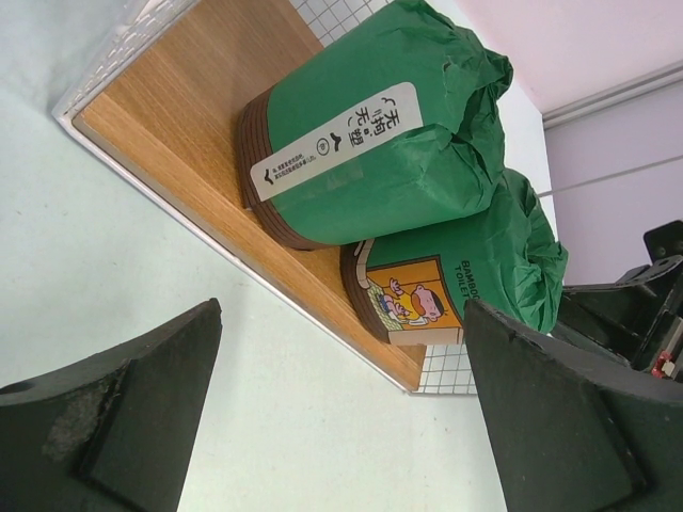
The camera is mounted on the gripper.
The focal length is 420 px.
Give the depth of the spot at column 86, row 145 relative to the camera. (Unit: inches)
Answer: 8 inches.
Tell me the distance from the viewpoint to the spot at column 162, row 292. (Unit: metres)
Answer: 0.21 metres.
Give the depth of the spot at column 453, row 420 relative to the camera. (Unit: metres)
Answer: 0.35 metres.
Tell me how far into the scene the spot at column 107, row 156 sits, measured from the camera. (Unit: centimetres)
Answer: 20 centimetres.
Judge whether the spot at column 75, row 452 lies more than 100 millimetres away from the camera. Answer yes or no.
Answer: No.
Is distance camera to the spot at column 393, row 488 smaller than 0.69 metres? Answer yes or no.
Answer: Yes.
